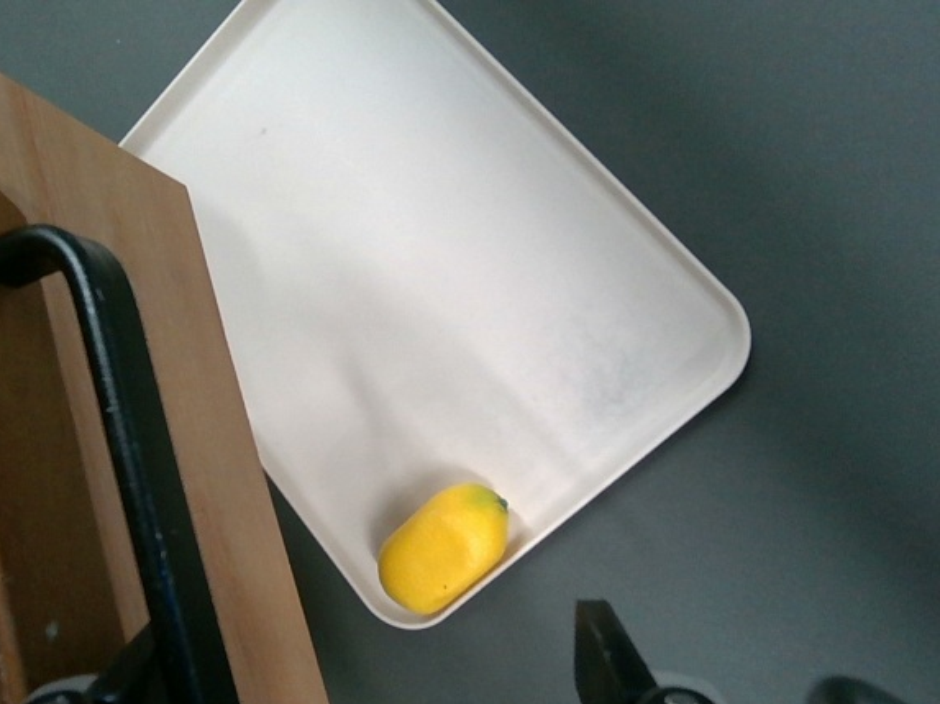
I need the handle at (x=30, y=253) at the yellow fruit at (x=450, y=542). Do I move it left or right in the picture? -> right
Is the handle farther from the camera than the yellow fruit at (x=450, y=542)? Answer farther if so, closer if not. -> closer
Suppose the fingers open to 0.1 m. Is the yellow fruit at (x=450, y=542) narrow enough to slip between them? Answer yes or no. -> yes
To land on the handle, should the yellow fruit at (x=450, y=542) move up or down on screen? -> up
